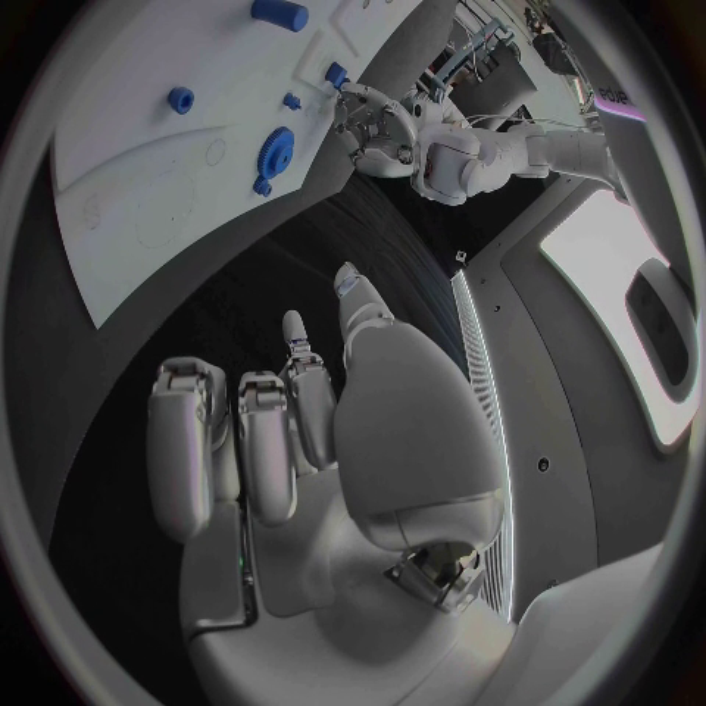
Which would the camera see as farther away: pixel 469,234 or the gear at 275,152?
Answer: From the camera's viewpoint, the farther of pixel 469,234 and the gear at 275,152 is pixel 469,234.
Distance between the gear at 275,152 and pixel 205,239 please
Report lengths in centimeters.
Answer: The vector from the gear at 275,152 to pixel 205,239 has a length of 12.4cm.
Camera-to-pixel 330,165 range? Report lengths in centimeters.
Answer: The z-distance from the camera to pixel 330,165 is 43.0cm.
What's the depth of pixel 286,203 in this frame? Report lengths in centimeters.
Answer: From the lens, pixel 286,203 is about 37.0cm away.
